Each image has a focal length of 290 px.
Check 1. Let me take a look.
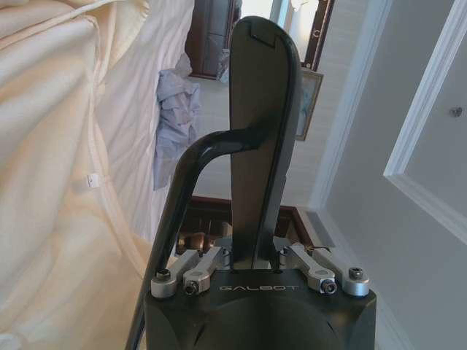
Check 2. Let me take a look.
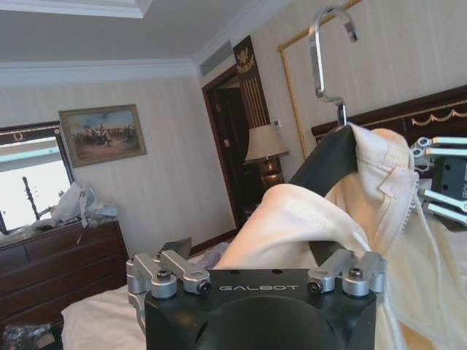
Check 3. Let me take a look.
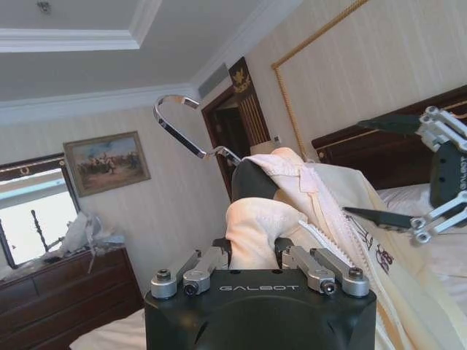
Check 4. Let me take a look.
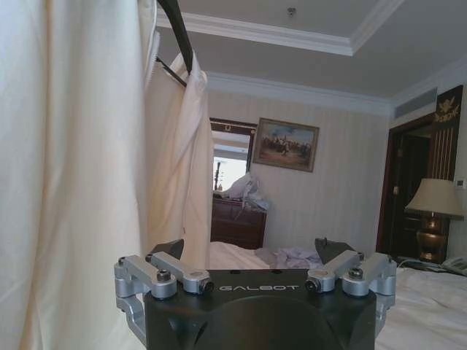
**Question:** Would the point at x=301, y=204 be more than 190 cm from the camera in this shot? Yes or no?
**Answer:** Yes

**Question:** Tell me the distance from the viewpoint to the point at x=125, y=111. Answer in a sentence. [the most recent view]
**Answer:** From the lens, the point at x=125, y=111 is about 38 cm away.

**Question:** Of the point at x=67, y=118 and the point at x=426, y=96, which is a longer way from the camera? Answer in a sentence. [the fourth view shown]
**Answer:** When the point at x=67, y=118 and the point at x=426, y=96 are compared by camera distance, the farther is the point at x=426, y=96.

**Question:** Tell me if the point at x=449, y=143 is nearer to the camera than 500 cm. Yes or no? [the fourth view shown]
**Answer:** Yes

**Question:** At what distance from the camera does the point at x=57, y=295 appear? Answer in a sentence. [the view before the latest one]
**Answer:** From the lens, the point at x=57, y=295 is about 243 cm away.

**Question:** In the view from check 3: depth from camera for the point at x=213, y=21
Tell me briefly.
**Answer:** The depth of the point at x=213, y=21 is 261 cm.

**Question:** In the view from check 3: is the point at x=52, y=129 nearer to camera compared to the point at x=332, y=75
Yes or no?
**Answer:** No

